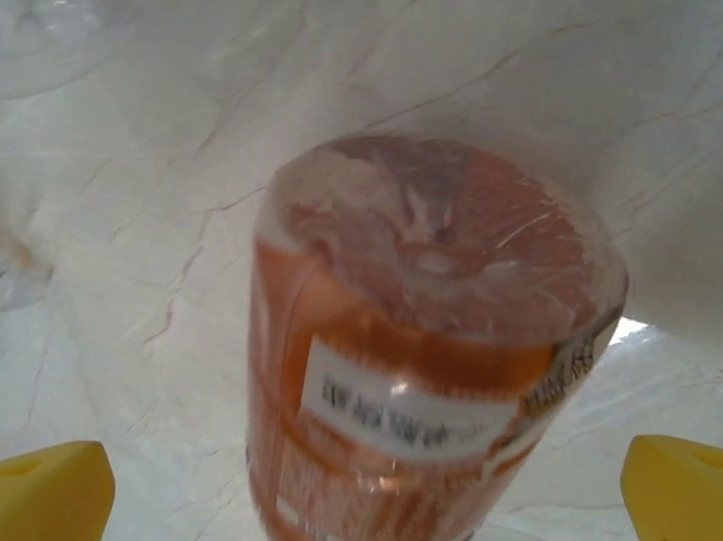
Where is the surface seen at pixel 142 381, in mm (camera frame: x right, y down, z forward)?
(-83, 42, 193)

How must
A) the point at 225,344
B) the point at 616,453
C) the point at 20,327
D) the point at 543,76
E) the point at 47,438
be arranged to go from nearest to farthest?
1. the point at 543,76
2. the point at 616,453
3. the point at 225,344
4. the point at 20,327
5. the point at 47,438

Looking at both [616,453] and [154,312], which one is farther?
[154,312]

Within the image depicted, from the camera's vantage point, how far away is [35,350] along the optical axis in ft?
0.707

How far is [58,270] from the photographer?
7.32 inches

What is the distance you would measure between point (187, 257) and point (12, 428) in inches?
7.08

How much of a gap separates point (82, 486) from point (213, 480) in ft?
0.418

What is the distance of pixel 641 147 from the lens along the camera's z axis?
9.7 centimetres

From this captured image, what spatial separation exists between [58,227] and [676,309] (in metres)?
0.186

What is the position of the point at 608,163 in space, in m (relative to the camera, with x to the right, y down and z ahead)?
(0.048, -0.021, 0.100)

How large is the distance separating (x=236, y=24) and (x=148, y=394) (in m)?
0.141

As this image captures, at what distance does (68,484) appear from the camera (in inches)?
3.16

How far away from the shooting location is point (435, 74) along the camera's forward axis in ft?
0.348

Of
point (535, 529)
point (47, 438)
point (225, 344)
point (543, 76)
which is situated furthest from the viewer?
point (47, 438)

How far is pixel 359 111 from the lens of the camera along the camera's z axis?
11.6cm

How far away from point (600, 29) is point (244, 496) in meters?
0.190

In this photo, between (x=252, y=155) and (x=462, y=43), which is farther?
(x=252, y=155)

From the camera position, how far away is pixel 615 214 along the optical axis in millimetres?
104

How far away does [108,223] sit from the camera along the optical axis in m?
0.164

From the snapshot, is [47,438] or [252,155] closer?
[252,155]

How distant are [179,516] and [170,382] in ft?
0.257

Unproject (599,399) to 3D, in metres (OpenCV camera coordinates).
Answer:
(0.057, 0.031, 0.122)

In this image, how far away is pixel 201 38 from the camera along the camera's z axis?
0.124 metres
